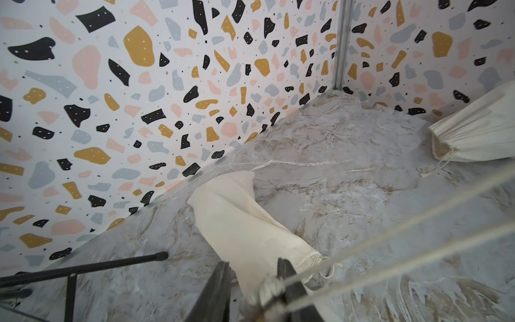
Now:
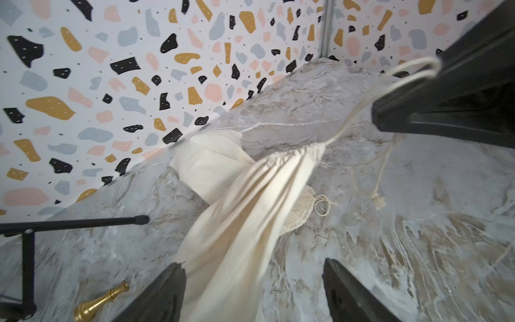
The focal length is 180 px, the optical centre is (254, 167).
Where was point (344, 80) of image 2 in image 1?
[357, 117]
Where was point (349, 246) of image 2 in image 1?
[353, 304]
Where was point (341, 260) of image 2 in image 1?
[344, 319]
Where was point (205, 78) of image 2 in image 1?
[222, 118]
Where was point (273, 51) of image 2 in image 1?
[286, 88]
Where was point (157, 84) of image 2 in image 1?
[179, 128]
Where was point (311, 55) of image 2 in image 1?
[325, 87]
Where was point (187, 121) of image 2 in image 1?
[205, 156]
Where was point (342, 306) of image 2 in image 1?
on the gripper
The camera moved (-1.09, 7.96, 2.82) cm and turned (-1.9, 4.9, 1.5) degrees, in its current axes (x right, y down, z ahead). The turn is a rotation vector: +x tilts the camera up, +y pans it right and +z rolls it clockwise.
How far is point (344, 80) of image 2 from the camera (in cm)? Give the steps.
In image 1: (357, 117)
Lens distortion: small, but non-square pixels can throw off triangulation
Depth by eye ≈ 57.8 cm
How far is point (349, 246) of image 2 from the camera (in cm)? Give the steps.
In image 1: (353, 304)
Lens distortion: small, but non-square pixels can throw off triangulation
Depth by eye ≈ 29.1 cm
